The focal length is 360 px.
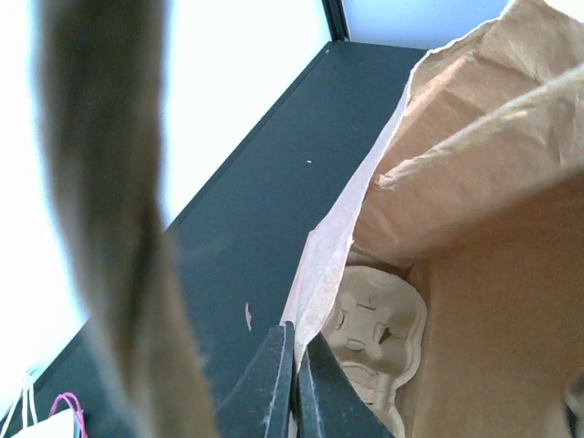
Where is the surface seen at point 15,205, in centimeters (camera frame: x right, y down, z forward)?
(-35.4, -2.0, 45.1)

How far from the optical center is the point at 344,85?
0.679 meters

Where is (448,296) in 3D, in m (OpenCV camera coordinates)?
(0.117, 0.056, 0.267)

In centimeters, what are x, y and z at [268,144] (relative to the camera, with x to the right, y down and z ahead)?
(-4.5, -14.1, 65.8)

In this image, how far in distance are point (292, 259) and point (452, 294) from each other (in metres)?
0.272

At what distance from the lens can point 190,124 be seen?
0.602 m

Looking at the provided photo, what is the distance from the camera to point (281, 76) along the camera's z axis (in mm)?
724

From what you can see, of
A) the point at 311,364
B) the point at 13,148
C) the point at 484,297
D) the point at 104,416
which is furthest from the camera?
the point at 104,416

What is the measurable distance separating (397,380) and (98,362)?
0.458 meters

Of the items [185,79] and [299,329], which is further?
[185,79]

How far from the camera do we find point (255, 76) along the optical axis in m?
0.672

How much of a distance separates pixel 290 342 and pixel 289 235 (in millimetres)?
453

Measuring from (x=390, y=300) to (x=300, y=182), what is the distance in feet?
1.094

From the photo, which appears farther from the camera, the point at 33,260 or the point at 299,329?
the point at 33,260

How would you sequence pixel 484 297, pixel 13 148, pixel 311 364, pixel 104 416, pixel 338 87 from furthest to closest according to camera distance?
pixel 338 87 > pixel 104 416 > pixel 13 148 > pixel 484 297 > pixel 311 364

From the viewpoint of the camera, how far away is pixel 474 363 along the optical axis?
24.6 cm

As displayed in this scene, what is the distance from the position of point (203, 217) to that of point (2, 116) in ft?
0.974

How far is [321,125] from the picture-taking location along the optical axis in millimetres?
639

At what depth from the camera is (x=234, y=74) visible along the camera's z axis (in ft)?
2.087

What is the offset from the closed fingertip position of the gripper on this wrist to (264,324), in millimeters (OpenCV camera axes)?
(-39, 103, 376)

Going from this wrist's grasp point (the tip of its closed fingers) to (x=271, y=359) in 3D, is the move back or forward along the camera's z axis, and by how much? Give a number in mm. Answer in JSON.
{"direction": "back", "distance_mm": 25}

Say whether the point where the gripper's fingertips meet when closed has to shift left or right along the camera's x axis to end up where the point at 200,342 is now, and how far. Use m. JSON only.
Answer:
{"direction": "left", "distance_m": 0.128}

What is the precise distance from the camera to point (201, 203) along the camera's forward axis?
0.633 m

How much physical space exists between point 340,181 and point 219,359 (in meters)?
0.311

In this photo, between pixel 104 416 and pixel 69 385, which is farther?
pixel 69 385

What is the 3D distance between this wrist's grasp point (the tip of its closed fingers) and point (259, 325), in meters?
0.394

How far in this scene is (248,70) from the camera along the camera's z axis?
2.152 ft
